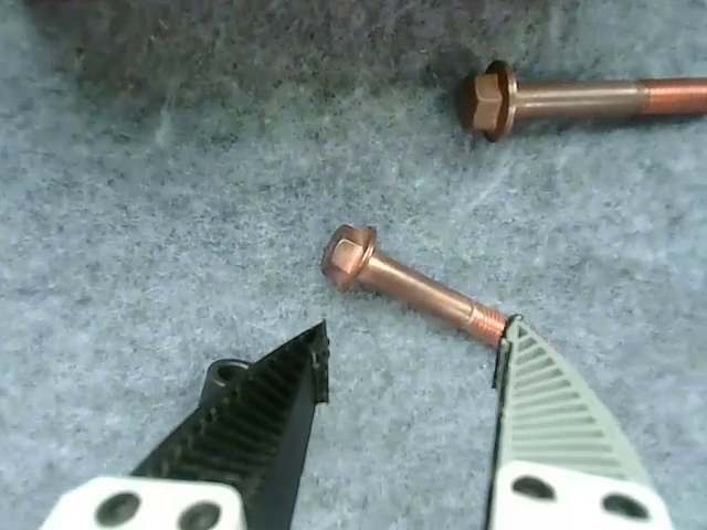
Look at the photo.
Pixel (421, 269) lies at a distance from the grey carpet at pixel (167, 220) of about 0.076 m.
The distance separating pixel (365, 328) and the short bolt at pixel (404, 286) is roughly 0.020 m.
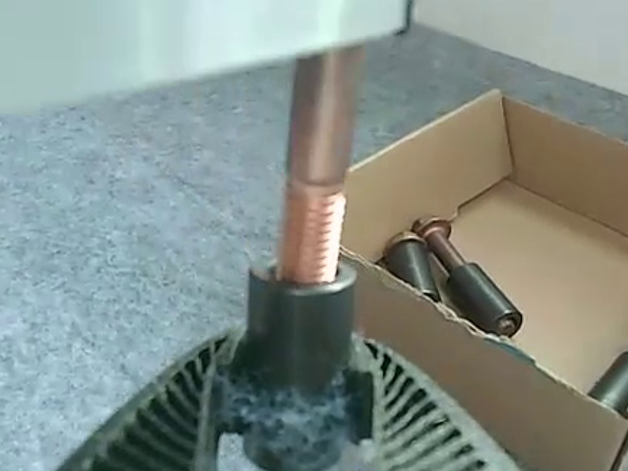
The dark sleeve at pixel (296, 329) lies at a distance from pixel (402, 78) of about 0.408 m.
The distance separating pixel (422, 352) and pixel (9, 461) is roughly 0.154 m.
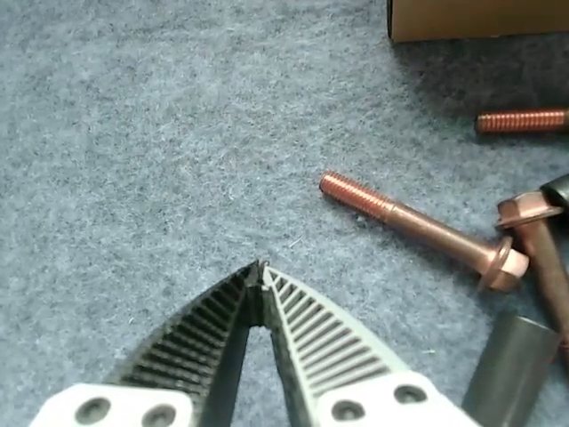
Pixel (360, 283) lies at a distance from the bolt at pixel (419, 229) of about 0.029 m.
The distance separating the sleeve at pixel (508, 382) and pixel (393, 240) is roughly 0.056 m.
